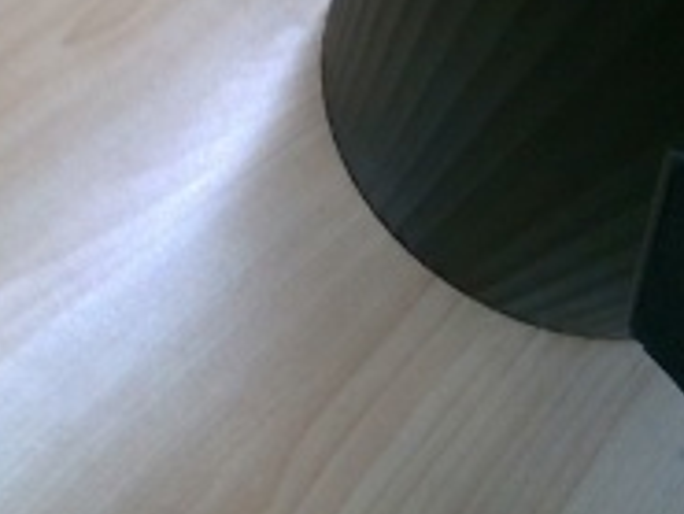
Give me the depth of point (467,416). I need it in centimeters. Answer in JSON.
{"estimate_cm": 28.1}
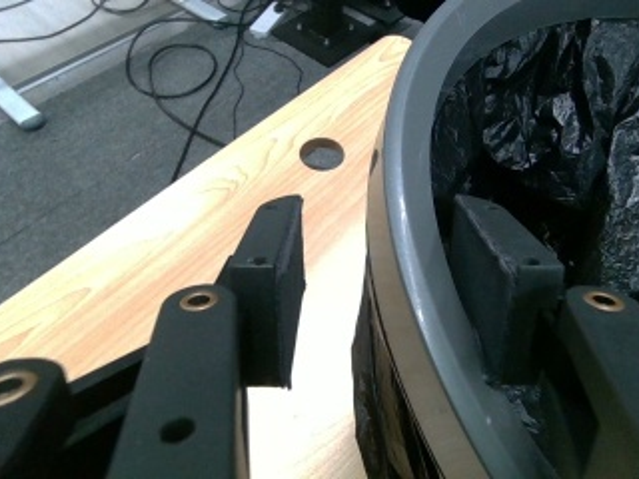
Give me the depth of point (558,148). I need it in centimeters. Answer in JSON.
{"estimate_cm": 17.3}
